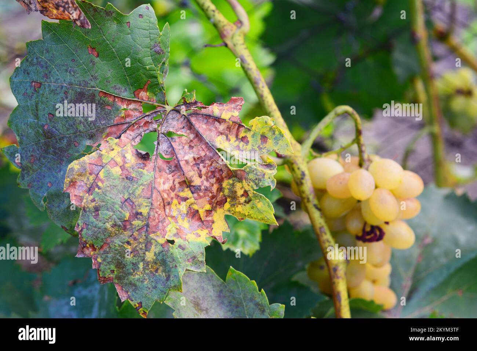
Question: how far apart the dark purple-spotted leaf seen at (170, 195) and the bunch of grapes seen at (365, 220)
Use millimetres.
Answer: 168mm

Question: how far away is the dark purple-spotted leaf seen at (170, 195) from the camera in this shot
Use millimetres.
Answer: 457mm

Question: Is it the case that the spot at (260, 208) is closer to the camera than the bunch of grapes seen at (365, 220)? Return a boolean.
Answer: true

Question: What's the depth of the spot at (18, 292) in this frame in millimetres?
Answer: 646mm

